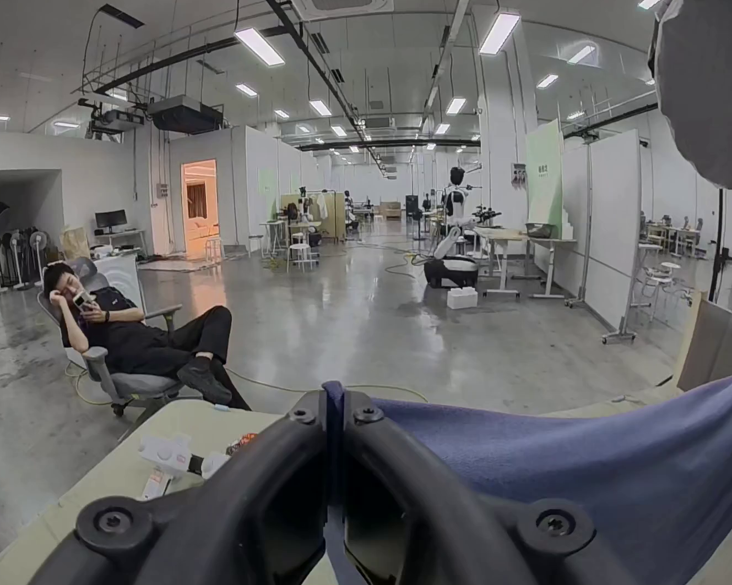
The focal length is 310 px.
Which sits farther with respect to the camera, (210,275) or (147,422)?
(210,275)

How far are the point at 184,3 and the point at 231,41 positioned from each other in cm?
129.7

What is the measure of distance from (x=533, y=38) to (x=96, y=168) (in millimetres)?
9593

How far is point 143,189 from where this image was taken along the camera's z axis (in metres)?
5.525

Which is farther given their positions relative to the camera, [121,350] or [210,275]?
[210,275]

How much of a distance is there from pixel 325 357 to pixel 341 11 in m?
3.432

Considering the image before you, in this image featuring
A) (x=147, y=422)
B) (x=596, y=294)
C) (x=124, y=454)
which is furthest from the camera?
(x=596, y=294)

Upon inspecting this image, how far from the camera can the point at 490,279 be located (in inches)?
159.70

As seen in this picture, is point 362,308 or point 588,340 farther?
point 362,308

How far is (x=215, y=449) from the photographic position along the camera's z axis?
0.752 metres

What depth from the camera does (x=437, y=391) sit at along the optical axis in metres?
1.910

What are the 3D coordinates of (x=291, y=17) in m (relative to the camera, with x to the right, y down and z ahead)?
(-0.945, -3.781, 3.074)

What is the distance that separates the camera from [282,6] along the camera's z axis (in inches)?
103.11

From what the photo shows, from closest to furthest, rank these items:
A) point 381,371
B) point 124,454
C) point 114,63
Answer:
point 124,454 → point 381,371 → point 114,63

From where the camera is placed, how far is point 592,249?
275.9 centimetres

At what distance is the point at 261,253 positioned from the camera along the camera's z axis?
641.3 cm

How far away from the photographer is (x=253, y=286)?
426.1cm

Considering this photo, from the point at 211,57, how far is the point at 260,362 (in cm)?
625.4

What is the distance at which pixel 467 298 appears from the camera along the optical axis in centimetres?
325.9

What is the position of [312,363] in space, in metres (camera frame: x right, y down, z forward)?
(-0.398, 0.541, 2.301)

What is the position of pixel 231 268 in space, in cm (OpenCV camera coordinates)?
(-247.0, -40.5, 536.2)

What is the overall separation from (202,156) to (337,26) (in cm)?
411.2

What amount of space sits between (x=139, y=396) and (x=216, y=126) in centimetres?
673.0
